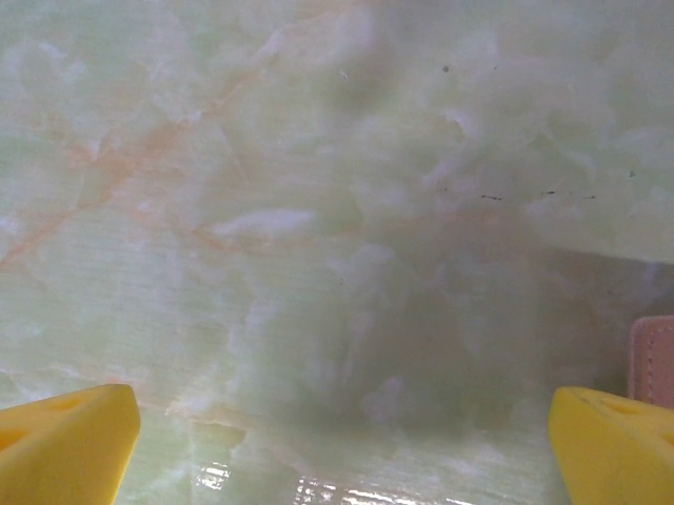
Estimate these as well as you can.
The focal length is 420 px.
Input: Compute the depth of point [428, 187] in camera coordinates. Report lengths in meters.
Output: 0.121 m
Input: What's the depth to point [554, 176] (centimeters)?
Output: 11.9 cm
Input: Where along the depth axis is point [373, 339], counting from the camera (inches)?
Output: 4.7 in
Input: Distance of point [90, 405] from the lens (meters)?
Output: 0.078 m
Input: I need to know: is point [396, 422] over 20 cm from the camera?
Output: no
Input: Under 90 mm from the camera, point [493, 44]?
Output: no
